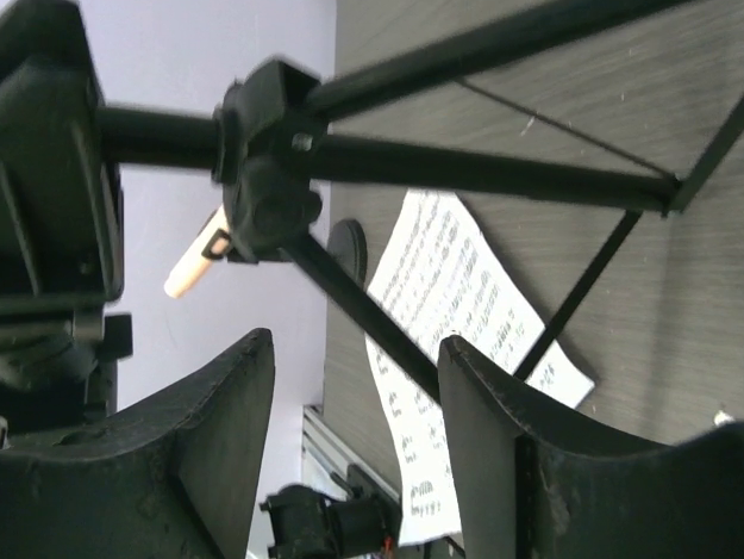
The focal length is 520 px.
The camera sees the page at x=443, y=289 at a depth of 50 centimetres.
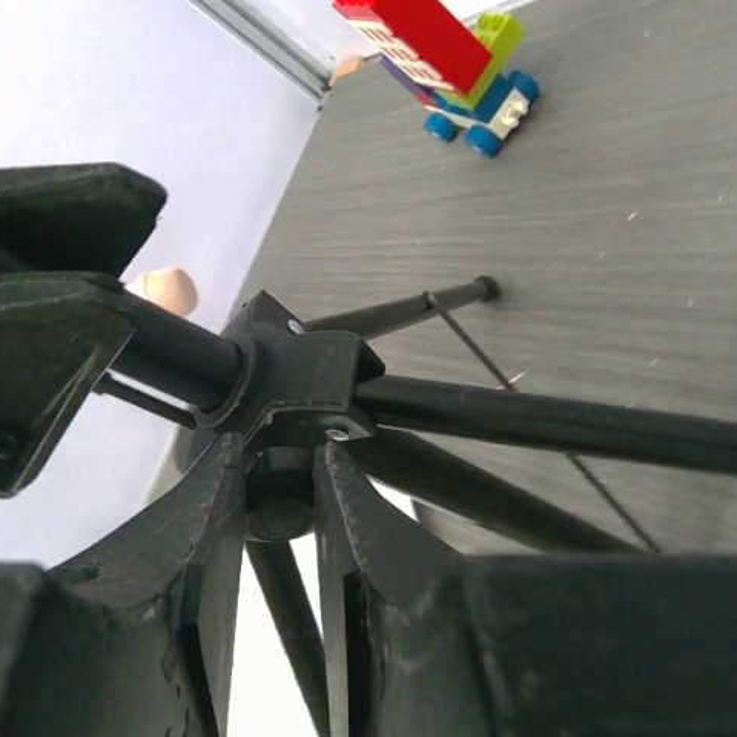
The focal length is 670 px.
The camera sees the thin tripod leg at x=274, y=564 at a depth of 18 centimetres.
